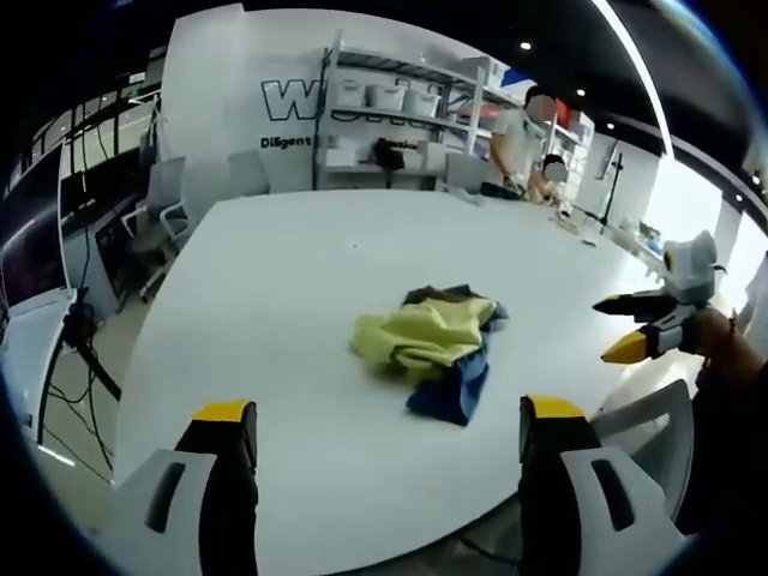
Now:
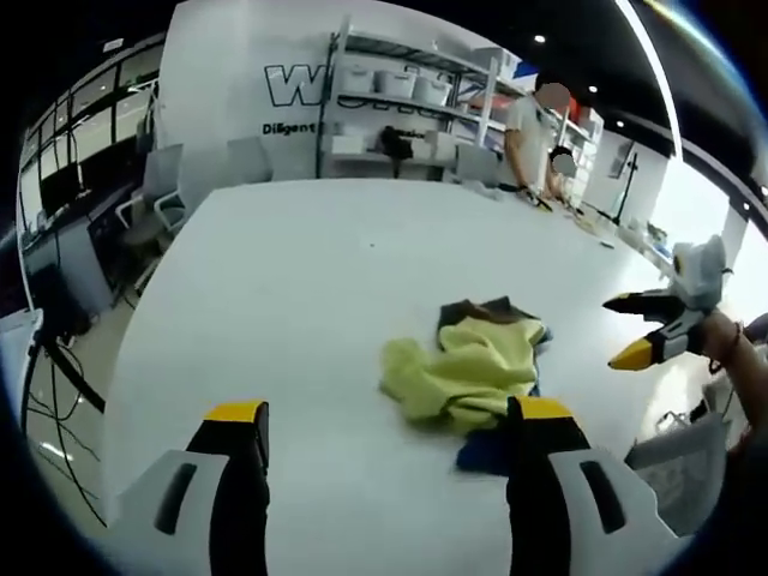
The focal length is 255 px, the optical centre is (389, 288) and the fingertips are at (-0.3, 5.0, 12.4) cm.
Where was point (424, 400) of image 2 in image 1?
[380, 352]
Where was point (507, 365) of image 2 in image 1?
[445, 325]
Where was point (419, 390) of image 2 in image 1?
[377, 346]
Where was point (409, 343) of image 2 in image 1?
[376, 317]
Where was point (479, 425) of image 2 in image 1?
[424, 374]
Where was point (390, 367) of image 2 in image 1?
[358, 333]
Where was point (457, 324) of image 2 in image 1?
[419, 303]
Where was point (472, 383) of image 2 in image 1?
[417, 340]
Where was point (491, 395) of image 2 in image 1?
[433, 349]
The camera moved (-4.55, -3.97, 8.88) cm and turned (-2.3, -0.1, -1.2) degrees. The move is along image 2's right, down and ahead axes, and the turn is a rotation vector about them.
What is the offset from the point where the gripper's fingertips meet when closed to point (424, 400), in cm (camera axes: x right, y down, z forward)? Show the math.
Match in image 1: (380, 352)
Lens distortion: too large to triangulate
Depth ~ 21.6 cm
Right of the camera ~ 3.2 cm
Down from the camera ~ 10.3 cm
From the fingertips = (right, down, depth) - fingertips = (3.2, 10.3, 21.6) - (-0.3, 5.0, 12.4) = (3.5, 5.3, 9.2) cm
Would the fingertips close on that exact spot? no
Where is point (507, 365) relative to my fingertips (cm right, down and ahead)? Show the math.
Match in image 1: (445, 325)
Lens distortion: too large to triangulate
Depth ~ 22.9 cm
Right of the camera ~ 11.8 cm
Down from the camera ~ 7.8 cm
From the fingertips = (right, down, depth) - fingertips = (11.8, 7.8, 22.9) - (-0.3, 5.0, 12.4) = (12.1, 2.8, 10.5) cm
Would the fingertips close on that exact spot? no
